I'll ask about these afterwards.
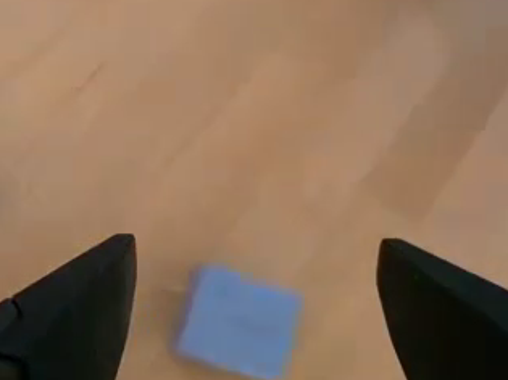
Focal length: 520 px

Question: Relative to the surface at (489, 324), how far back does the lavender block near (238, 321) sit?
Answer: Approx. 0.189 meters.

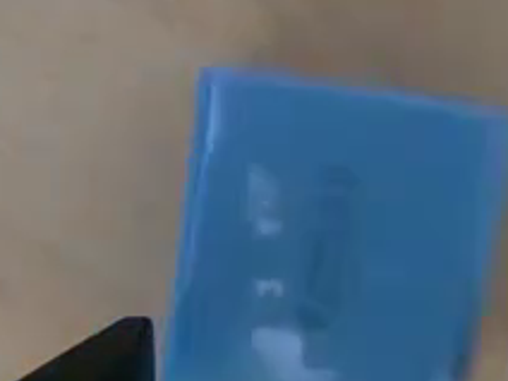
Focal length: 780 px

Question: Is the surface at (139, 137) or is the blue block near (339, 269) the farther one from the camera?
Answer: The surface at (139, 137).

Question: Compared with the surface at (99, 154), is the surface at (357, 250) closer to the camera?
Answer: Yes.

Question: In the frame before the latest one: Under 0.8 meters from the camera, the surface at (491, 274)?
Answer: Yes.

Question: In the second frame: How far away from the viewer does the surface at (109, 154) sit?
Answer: Approx. 0.139 meters.

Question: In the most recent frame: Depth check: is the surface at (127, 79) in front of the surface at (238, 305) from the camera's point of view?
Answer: No.

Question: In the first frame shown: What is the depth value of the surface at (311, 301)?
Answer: Approx. 0.309 meters.

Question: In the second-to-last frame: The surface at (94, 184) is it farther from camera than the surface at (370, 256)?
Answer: No.

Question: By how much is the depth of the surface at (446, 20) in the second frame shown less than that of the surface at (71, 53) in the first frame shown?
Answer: 0.154 meters.

